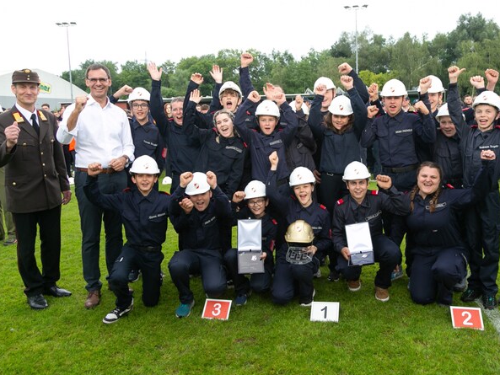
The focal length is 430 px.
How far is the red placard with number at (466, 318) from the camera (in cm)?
424.2
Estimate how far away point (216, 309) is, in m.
4.660
